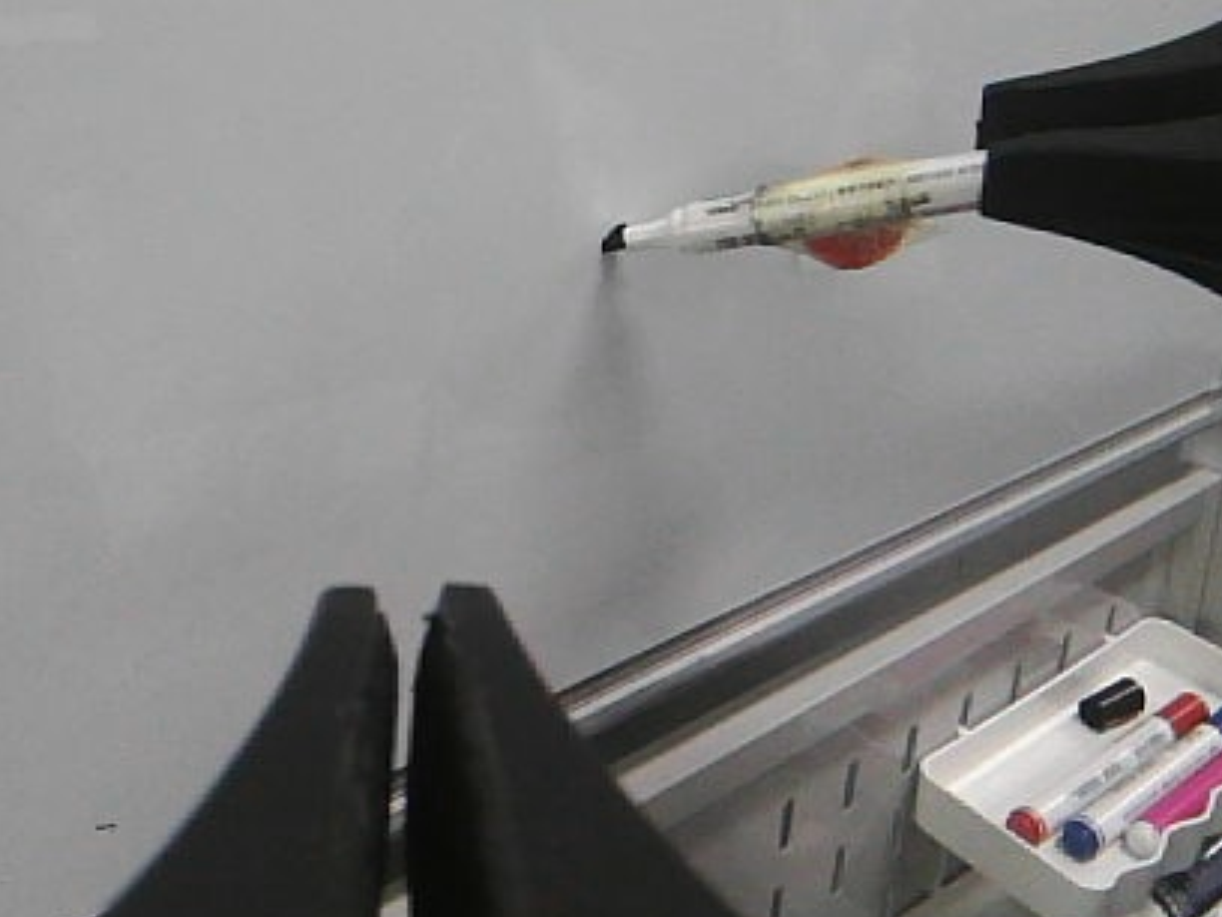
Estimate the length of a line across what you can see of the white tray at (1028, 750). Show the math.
True span ≈ 10.3 cm
Opposite edges: (1063, 676), (1184, 865)
Span in the image = √((1184 − 1063)² + (865 − 676)²) = 224 px
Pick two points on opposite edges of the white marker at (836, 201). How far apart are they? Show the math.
True span ≈ 10.1 cm
Opposite edges: (602, 241), (980, 178)
Span in the image = √((980 − 602)² + (241 − 178)²) = 383 px
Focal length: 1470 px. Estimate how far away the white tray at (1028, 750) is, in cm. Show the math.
Depth = focal length × true span / span in the image = 1470 × 10.3 / 224 = 67.6 cm
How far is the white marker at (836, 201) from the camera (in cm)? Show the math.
Depth = focal length × true span / span in the image = 1470 × 10.1 / 383 = 38.8 cm
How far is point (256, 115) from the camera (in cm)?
33.3
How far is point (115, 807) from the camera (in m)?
0.36
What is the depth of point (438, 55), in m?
0.36
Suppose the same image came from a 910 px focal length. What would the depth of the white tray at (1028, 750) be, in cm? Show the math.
Depth = focal length × true span / span in the image = 910 × 10.3 / 224 = 41.8 cm
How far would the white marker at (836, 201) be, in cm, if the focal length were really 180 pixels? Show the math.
Depth = focal length × true span / span in the image = 180 × 10.1 / 383 = 4.7 cm
